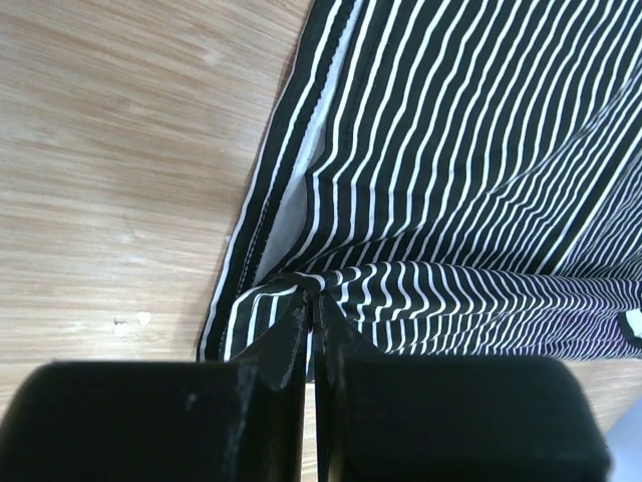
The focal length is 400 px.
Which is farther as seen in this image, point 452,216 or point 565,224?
point 565,224

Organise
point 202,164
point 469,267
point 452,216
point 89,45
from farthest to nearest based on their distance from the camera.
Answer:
1. point 469,267
2. point 452,216
3. point 202,164
4. point 89,45

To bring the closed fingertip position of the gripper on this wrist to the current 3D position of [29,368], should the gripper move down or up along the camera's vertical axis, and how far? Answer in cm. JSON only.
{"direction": "down", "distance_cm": 3.3}

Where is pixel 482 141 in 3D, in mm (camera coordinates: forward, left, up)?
(199, -81, 52)

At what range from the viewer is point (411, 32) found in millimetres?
155

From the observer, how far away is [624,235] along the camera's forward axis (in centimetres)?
31.6

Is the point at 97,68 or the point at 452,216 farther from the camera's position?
the point at 452,216

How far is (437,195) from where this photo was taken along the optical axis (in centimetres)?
20.3

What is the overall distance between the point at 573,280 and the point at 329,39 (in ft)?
0.872

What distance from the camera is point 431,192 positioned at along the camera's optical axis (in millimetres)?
201

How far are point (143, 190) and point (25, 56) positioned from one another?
0.051m

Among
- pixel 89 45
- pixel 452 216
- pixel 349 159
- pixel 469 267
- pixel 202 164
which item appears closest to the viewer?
pixel 89 45

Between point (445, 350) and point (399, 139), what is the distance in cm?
16.1

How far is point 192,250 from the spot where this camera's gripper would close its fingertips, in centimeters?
5.6

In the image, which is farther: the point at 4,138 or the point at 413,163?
the point at 413,163

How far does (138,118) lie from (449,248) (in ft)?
0.574

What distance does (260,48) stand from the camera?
0.448 ft

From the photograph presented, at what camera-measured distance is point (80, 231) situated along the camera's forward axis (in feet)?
0.467

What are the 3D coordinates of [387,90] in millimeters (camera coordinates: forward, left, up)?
(163, -27, 63)

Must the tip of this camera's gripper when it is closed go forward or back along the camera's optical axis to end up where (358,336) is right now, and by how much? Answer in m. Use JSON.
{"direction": "back", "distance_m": 0.056}

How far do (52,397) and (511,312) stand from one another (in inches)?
11.41

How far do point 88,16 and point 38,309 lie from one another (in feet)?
0.352

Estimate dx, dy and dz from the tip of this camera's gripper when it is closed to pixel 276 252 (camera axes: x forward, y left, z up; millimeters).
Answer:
(29, 17, 14)

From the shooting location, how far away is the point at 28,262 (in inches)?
5.52

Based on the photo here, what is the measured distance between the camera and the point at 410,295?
210mm

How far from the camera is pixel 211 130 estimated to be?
14.4 centimetres

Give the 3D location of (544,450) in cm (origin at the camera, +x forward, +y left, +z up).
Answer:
(3.0, -1.7, -1.6)
